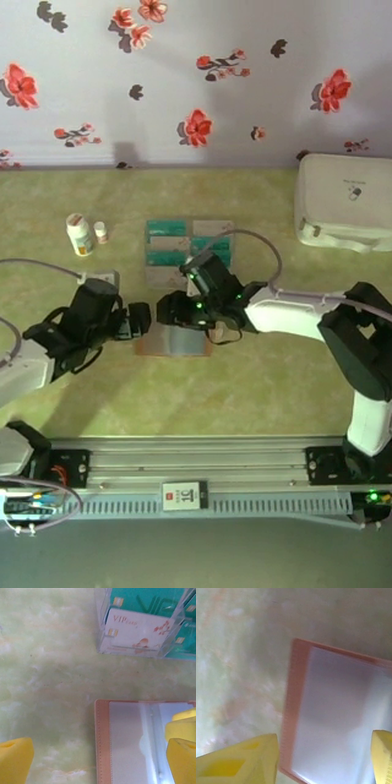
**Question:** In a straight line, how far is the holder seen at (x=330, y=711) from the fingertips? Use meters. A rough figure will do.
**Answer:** 0.05 m

